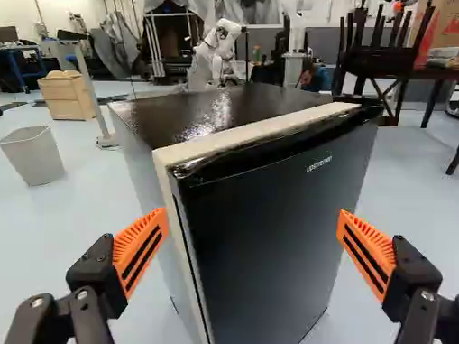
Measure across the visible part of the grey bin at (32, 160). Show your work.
Actual span: about 43.7 cm
Edges: (21, 128), (41, 184)
Span in pixels = sqrt((41 - 21)^2 + (184 - 128)^2) = 59 px
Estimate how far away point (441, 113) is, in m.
3.387
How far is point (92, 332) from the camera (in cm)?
8.6
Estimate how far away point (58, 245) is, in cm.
111.8
